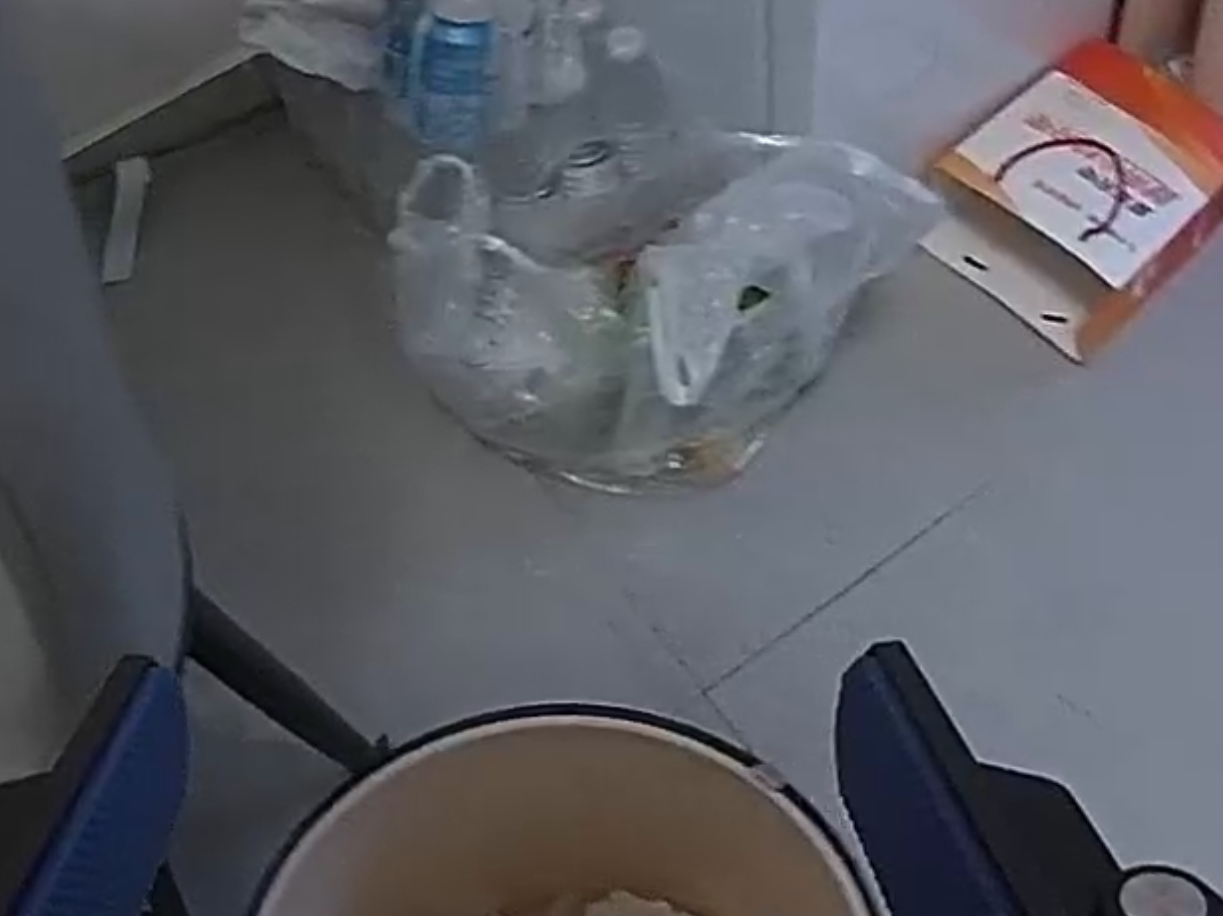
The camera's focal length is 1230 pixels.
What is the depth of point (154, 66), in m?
1.248
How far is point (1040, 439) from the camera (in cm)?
95.9
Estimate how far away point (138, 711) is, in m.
0.105
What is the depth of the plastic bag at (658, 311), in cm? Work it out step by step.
Real size ≈ 33.7 cm
Edges: (400, 333), (856, 295)
Size in the image = sqrt((856 - 400)^2 + (333 - 295)^2) = 458 px
Distance from the camera = focal length * real size / size in the image = 1230 * 33.7 / 458 = 90.5 cm
